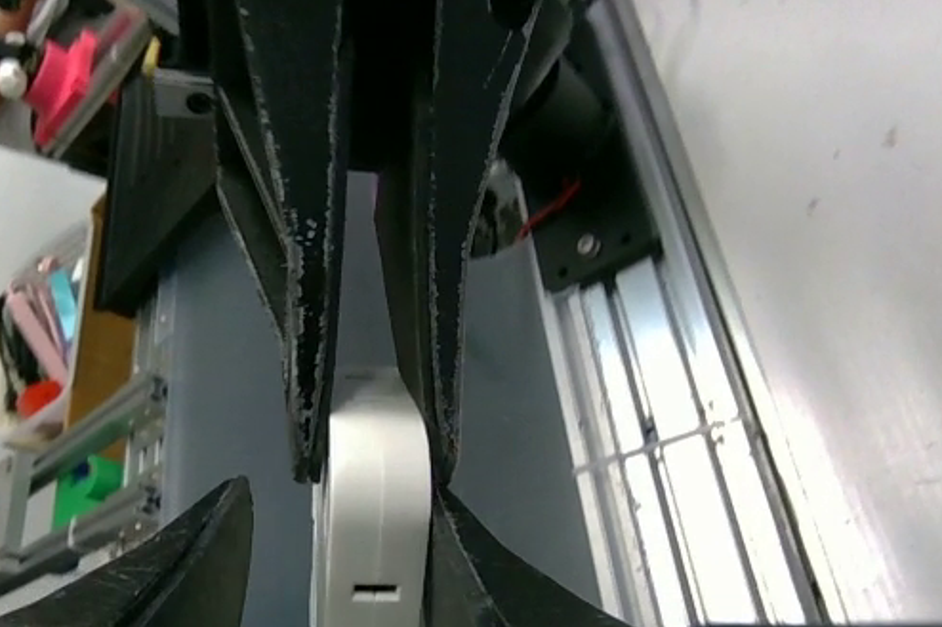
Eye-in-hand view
[request] How far should you strafe to line up with the white folding extension socket at (372, 494)? (in cm) Tell me briefly.
[reply] Roughly 0.8 centimetres right.
